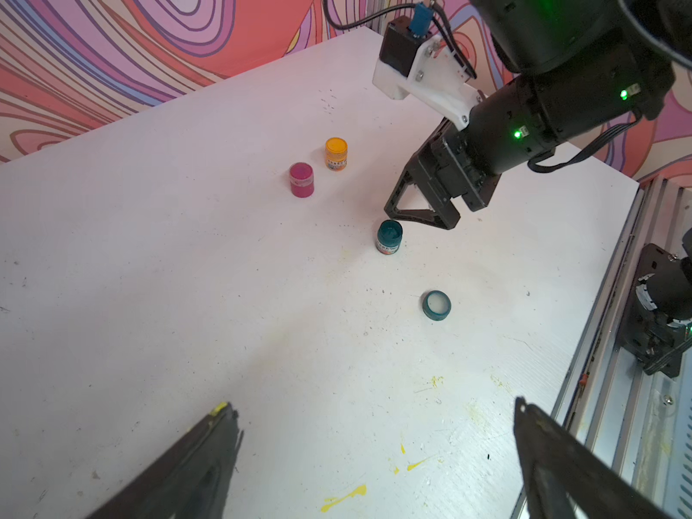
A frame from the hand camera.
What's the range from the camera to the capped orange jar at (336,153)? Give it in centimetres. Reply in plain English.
It's roughly 43.4 cm from the lens.
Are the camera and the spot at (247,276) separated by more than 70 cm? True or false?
false
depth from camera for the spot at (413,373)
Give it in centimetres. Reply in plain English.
About 31.2 cm.
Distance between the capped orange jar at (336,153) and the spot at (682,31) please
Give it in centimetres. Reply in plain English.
About 35.7 cm, straight-line.
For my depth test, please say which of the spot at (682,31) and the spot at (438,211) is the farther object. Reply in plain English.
Farther: the spot at (438,211)
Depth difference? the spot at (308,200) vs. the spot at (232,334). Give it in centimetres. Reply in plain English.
by 10.0 cm
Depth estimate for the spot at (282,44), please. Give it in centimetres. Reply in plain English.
The spot at (282,44) sits about 62.1 cm away.
